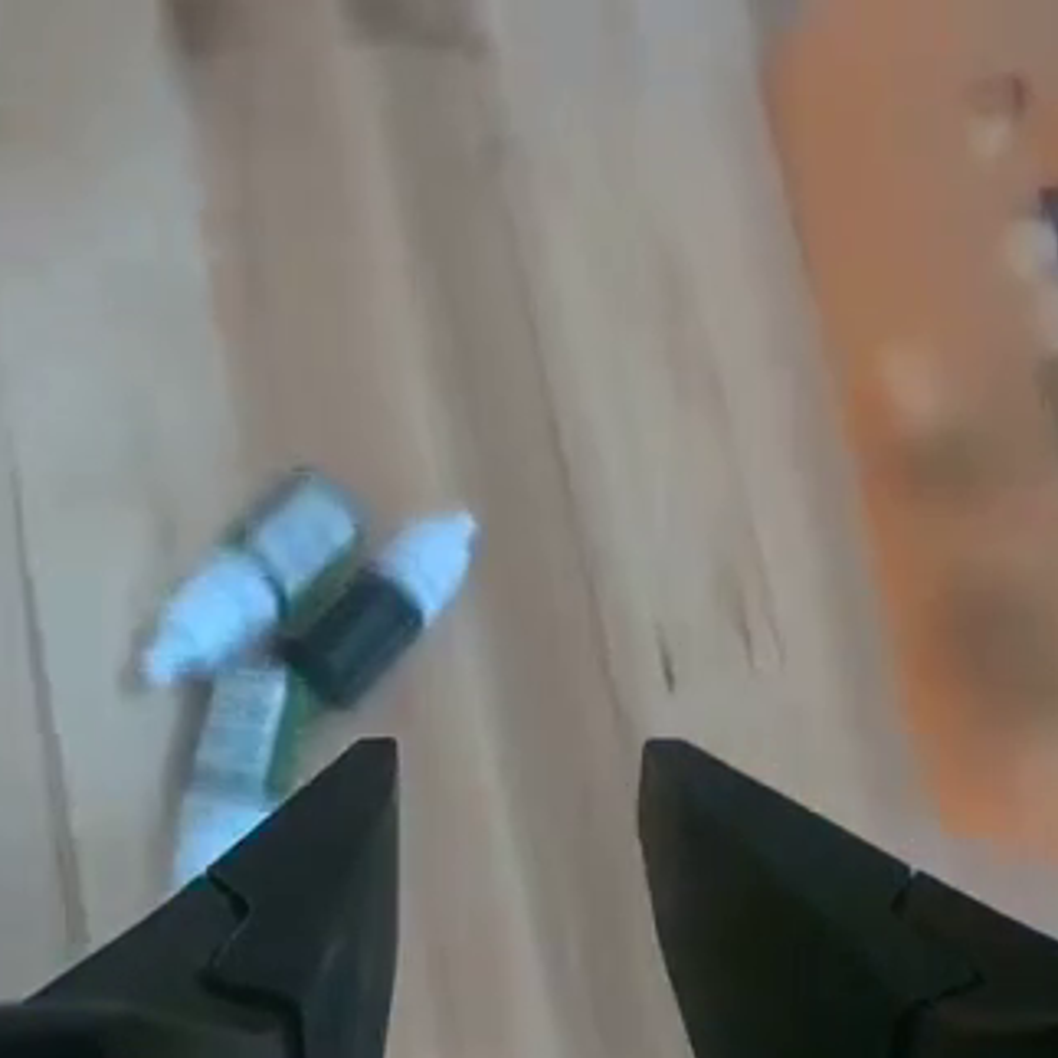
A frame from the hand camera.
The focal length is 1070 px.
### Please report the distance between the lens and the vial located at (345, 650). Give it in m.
0.198

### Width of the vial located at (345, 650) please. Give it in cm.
1.6

